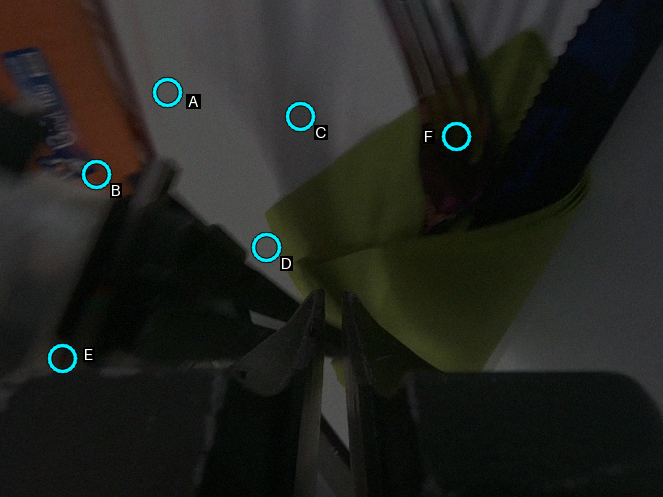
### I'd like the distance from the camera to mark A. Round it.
~13 inches

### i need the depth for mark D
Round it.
~12 inches

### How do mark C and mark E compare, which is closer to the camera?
Mark E

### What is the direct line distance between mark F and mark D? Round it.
~8 inches

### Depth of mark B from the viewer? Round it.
~16 inches

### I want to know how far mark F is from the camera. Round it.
~4 inches

